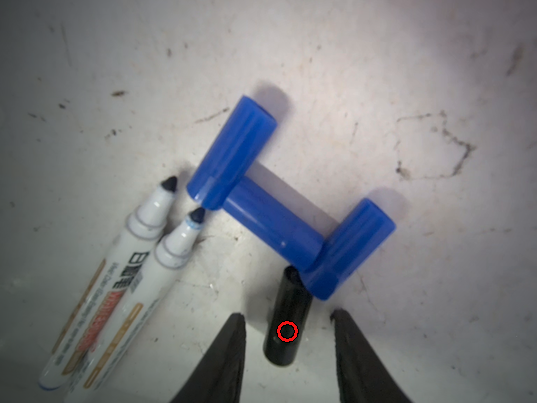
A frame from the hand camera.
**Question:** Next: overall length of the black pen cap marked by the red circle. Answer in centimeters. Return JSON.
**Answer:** {"value_cm": 4}

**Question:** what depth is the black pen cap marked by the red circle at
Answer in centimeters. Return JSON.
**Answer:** {"value_cm": 9}

